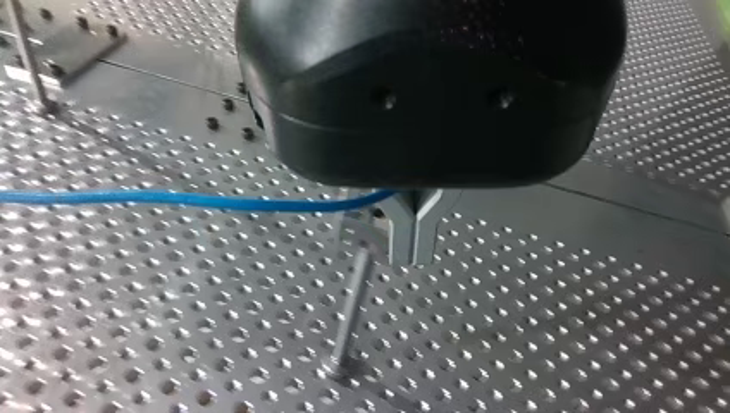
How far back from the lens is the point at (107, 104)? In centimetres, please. 42.5
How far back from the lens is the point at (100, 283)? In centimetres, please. 30.7
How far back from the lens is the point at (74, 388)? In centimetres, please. 26.3
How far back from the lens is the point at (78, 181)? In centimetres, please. 36.0
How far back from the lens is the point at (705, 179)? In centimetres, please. 49.1
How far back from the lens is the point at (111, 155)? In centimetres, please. 38.4
